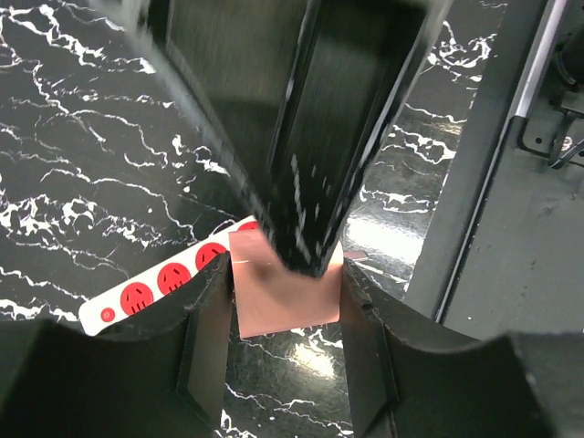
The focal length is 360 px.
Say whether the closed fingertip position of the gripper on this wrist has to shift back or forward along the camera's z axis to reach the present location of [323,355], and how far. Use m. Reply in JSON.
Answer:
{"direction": "forward", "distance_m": 0.212}

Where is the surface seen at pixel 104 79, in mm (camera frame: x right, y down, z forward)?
(-226, -170, 421)

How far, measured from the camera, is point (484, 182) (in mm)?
362

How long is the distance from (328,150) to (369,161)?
1.1 centimetres

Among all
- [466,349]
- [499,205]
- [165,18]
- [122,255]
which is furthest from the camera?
[122,255]

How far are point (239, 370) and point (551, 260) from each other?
1.076ft

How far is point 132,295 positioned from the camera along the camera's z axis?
1.180 feet

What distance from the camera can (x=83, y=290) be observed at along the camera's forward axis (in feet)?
1.315

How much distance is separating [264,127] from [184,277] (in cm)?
29.3

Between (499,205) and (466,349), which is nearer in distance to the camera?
(466,349)

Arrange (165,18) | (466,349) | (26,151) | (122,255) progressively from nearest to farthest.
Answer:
(466,349)
(165,18)
(122,255)
(26,151)

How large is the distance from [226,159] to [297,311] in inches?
2.67

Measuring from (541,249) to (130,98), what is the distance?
46.9cm

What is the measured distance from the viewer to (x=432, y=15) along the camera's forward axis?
0.221 feet

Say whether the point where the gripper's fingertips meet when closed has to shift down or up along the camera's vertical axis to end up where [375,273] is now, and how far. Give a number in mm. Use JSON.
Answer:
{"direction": "down", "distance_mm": 32}

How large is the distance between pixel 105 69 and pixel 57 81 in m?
0.063

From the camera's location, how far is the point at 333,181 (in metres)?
0.095

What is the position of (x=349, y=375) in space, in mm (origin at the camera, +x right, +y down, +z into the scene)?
(19, 51, 119)

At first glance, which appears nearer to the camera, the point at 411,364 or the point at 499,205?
the point at 411,364

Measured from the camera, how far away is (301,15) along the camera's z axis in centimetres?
7.8

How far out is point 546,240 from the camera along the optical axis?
339 mm

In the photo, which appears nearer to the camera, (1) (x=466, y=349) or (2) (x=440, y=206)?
(1) (x=466, y=349)

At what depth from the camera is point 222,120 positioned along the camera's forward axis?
9.1cm

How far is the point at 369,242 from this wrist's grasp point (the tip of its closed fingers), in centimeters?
23.0

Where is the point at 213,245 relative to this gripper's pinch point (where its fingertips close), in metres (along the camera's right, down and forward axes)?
(-0.078, 0.003, 0.205)

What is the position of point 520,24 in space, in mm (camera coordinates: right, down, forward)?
(238, -208, 369)

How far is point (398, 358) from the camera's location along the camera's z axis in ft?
0.224
